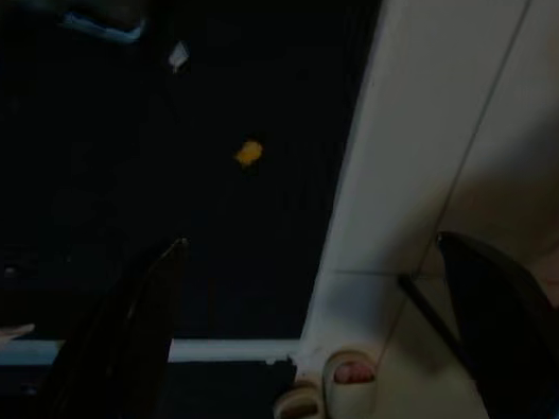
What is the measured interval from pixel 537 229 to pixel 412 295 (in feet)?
0.939

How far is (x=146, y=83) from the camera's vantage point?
50.1cm

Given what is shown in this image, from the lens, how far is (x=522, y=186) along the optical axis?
80.4 cm

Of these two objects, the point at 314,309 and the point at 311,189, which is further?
the point at 314,309

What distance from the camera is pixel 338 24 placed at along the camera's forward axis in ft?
1.762

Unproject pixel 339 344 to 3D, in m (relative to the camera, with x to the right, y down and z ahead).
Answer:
(0.117, 0.260, 0.846)

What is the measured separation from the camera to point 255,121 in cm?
55.5

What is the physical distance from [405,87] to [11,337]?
0.728 metres

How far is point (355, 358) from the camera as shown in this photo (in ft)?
2.938

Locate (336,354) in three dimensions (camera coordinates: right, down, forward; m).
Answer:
(0.111, 0.282, 0.851)

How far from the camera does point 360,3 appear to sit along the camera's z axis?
1.755 ft

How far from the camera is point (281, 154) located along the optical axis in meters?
0.588

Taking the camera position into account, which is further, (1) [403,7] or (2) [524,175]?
(2) [524,175]

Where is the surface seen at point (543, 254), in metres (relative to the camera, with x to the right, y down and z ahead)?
(0.522, 0.088, 0.854)

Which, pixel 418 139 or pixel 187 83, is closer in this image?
pixel 187 83

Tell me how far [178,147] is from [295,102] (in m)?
0.162

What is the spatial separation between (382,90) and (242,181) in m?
0.231

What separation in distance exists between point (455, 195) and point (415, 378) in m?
0.416

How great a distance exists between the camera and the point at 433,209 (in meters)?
0.748

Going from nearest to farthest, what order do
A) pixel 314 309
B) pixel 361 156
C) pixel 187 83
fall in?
pixel 187 83, pixel 361 156, pixel 314 309

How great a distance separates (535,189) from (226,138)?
61.4cm

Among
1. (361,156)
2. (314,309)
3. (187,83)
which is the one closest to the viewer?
(187,83)

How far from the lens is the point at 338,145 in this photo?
24.29 inches
